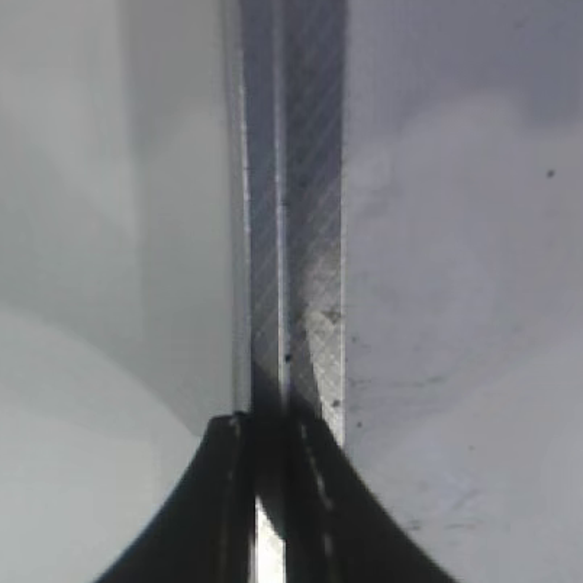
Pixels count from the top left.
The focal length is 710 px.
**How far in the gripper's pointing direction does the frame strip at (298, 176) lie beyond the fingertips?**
0.6 inches.

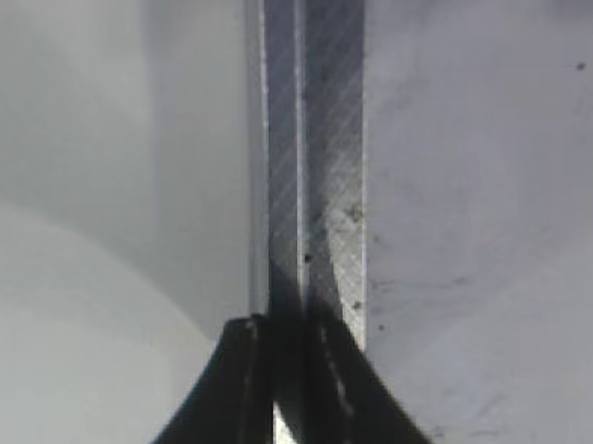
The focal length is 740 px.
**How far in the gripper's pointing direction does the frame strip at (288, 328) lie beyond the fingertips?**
0.3 inches.

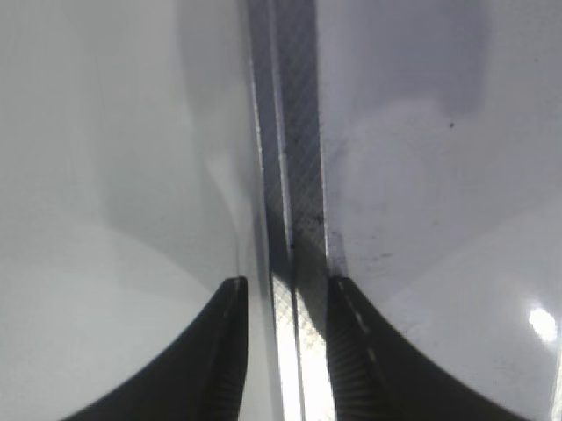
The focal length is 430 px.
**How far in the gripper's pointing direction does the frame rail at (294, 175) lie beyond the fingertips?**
0.6 inches.

